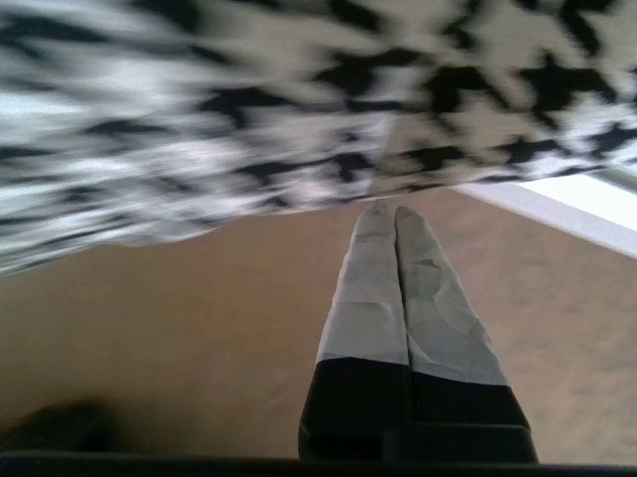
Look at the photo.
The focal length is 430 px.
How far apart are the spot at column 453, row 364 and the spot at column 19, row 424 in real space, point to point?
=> 52.2 cm
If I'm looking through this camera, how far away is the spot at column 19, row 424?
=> 45.3 cm
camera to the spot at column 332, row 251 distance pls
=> 28.7 cm
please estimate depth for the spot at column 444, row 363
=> 7.8 cm
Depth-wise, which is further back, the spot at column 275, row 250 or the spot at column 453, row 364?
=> the spot at column 275, row 250
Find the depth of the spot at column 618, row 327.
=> 28.1 cm
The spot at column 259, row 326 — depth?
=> 33.3 cm
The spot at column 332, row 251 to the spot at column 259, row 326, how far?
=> 9.2 cm
